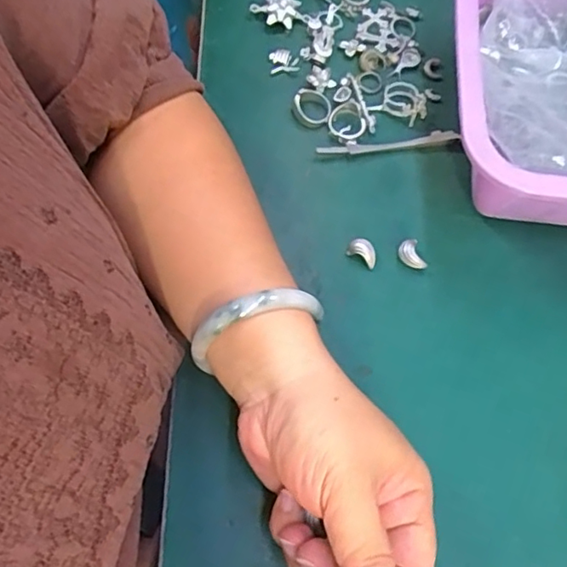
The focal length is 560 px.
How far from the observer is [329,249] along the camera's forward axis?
356mm

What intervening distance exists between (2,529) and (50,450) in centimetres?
2.8

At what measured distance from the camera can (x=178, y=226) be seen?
0.287 m

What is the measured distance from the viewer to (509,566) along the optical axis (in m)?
0.289

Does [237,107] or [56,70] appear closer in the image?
[56,70]

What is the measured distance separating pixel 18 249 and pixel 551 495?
0.949 feet

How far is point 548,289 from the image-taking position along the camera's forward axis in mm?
352

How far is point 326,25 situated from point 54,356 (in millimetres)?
330

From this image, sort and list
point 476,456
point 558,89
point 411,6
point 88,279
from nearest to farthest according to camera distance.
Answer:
point 88,279
point 476,456
point 558,89
point 411,6

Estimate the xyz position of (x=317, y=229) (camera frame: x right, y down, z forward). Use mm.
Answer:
(22, -35, 363)

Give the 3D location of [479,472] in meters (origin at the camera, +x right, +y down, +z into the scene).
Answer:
(0.107, 0.103, 0.309)

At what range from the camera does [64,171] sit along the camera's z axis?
23.0 centimetres

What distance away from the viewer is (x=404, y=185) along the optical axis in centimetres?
37.5

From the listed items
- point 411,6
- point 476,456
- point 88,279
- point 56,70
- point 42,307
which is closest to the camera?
point 42,307

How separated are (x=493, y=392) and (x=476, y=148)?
0.140 m

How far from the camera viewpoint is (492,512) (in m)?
0.299

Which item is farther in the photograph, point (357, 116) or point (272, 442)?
point (357, 116)

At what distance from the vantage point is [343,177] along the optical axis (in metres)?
0.378

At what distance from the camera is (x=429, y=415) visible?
0.321 meters

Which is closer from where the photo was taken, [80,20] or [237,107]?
[80,20]

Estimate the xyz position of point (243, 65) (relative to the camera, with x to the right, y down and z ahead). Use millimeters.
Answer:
(-30, -159, 412)

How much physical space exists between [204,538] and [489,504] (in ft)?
0.497

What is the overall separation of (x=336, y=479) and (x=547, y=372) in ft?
0.586
